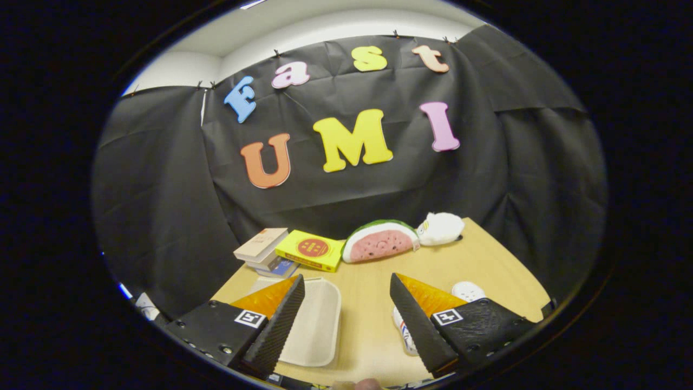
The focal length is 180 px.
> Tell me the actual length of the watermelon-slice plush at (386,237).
~28 cm
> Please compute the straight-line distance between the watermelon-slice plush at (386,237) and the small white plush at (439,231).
~20 cm
